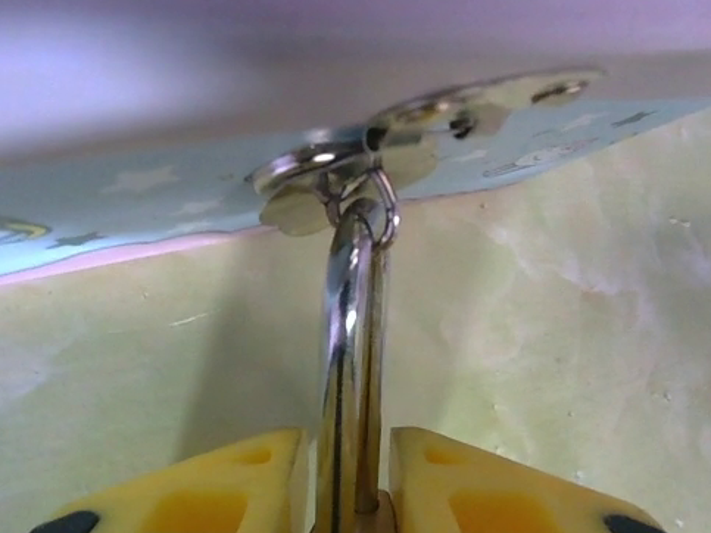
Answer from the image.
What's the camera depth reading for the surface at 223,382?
96 millimeters.
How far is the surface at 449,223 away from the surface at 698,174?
114 millimeters.
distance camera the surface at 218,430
94 millimeters.
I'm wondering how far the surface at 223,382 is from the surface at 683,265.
147 millimeters.
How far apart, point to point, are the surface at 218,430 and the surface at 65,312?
30 millimeters.
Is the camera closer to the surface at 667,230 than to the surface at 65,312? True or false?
False.
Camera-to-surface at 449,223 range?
128 millimeters.
